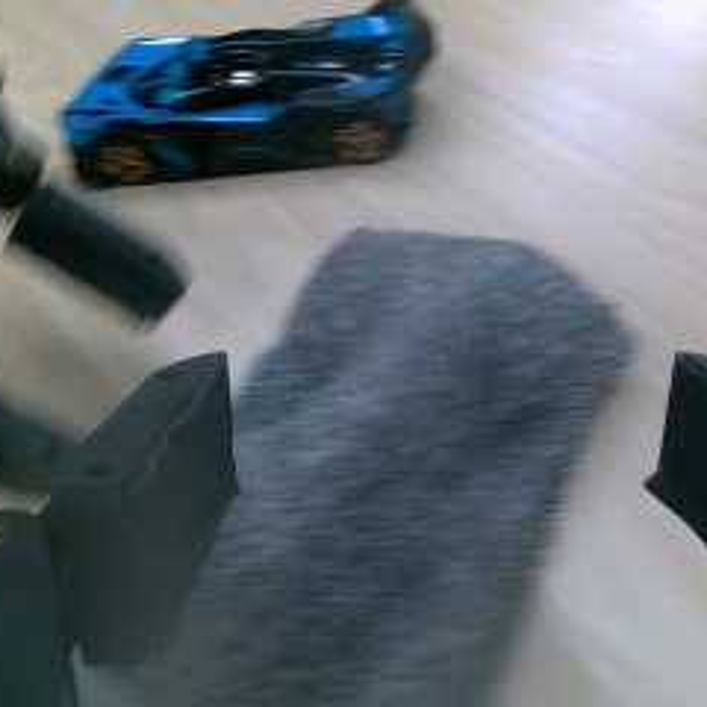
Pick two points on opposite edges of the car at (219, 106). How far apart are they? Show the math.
Real size: about 13.2 cm
Opposite edges: (67, 130), (419, 75)
Apparent size = sqrt((419 - 67)^2 + (130 - 75)^2) = 356 px
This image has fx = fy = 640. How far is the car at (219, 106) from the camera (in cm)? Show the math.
Depth = focal length * real size / apparent size = 640 * 13.2 / 356 = 23.7 cm
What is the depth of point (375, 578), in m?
0.149
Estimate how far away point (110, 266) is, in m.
0.156
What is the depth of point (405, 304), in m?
0.183
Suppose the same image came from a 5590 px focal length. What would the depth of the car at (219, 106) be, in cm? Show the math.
Depth = focal length * real size / apparent size = 5590 * 13.2 / 356 = 207.3 cm
